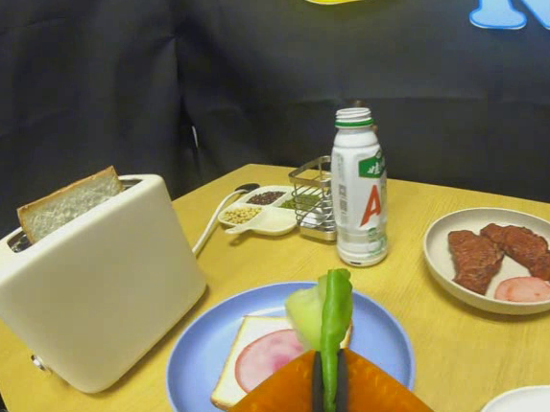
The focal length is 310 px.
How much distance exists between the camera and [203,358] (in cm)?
23.6

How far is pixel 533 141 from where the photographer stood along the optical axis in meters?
0.411

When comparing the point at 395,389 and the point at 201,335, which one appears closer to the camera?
the point at 395,389

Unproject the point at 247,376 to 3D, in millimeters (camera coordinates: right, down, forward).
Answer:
(-27, 146, 199)

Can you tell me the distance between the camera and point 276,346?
0.741 ft

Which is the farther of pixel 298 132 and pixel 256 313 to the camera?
pixel 298 132

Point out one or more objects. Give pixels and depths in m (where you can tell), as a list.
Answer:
- bread [227, 387]: 0.192 m
- toaster [97, 295]: 0.222 m
- blue plate [194, 362]: 0.230 m
- leafy greens [328, 319]

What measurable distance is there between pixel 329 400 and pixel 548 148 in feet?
2.003

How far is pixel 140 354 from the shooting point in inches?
9.96

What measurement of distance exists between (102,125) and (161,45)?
0.340 metres

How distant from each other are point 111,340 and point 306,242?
29.6 cm

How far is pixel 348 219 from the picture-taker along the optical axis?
33.4 cm

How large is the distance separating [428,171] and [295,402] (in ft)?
1.980

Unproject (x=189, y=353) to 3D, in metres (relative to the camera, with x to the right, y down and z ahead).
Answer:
(-0.081, 0.145, 0.236)

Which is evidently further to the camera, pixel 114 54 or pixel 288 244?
pixel 114 54

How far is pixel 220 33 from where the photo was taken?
28.35 inches

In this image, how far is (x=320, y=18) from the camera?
0.559m

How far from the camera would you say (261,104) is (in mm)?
756
